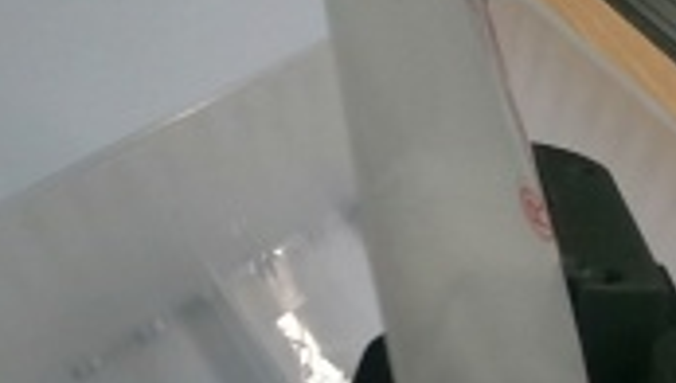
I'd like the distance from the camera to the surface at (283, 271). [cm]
34.6
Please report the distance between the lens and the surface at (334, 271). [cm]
34.6
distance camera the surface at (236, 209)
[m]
0.320
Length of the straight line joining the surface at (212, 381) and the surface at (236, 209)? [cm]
6.4
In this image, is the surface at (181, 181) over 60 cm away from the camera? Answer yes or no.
no
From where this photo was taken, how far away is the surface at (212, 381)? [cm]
32.3
